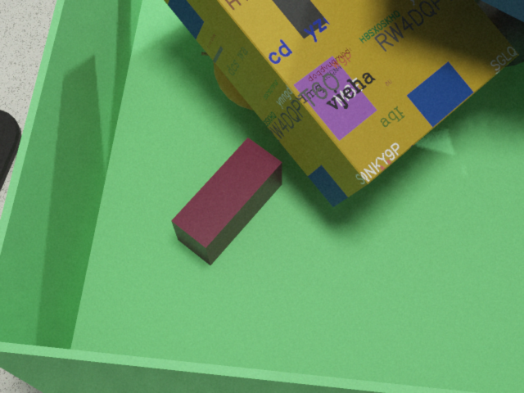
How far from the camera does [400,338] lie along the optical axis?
0.570 m

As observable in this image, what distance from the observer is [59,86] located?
1.626 ft

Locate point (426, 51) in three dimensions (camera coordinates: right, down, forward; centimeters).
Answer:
(11.3, -10.0, 53.9)

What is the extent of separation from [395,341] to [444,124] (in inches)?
7.27

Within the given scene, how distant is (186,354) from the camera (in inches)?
22.40

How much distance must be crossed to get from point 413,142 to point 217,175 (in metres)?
0.148

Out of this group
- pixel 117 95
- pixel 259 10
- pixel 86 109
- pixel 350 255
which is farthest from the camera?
pixel 117 95

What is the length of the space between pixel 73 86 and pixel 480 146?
320mm

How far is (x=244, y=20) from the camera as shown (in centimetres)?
50.5

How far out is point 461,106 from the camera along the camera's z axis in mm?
644

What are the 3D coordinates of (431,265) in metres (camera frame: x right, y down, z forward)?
(0.127, 0.052, 0.591)

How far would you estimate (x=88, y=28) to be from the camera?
1.790 feet

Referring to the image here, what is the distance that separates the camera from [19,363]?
0.434 m

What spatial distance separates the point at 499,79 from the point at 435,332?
0.738ft

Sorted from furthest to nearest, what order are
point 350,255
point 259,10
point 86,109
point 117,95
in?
point 117,95 > point 350,255 > point 86,109 > point 259,10

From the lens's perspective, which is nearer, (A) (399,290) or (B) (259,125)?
(A) (399,290)

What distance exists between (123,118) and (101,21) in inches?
3.77

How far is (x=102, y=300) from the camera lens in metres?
0.587

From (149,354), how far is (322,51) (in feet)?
0.813

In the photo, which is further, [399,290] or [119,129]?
[119,129]

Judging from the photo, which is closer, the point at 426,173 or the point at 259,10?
the point at 259,10

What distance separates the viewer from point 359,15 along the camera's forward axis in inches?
20.92

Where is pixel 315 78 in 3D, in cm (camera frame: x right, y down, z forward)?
(3.5, -7.7, 50.9)
